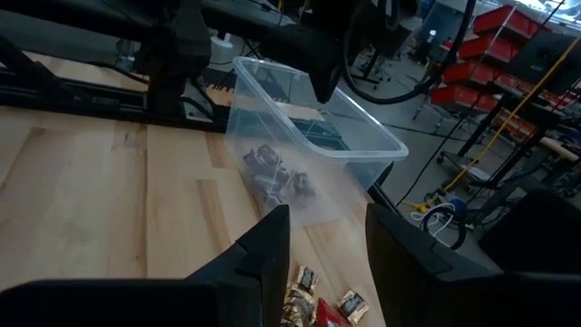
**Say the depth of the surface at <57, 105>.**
42.2 centimetres

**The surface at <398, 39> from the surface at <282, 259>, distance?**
26.8 centimetres

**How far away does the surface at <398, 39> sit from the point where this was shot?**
28.3 centimetres

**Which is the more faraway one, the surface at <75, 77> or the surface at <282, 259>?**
the surface at <75, 77>

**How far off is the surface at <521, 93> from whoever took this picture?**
269.3 centimetres

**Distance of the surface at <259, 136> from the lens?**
40.9 centimetres

